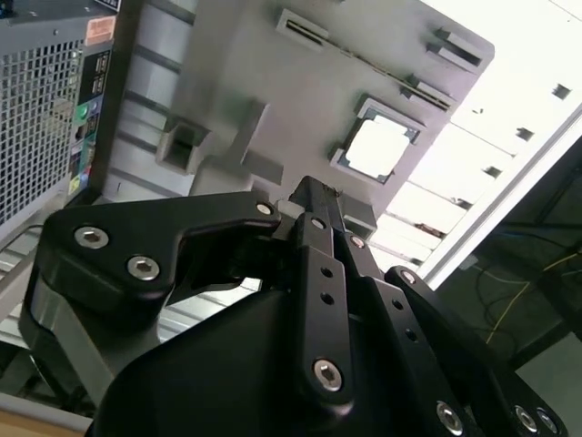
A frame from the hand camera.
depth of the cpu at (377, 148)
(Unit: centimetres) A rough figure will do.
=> 30
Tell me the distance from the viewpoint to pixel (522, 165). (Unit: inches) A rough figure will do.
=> 13
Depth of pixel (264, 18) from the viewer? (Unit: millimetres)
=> 267
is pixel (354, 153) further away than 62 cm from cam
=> No.
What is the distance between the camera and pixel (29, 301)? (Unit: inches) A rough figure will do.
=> 3
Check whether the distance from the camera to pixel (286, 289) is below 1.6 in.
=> No.
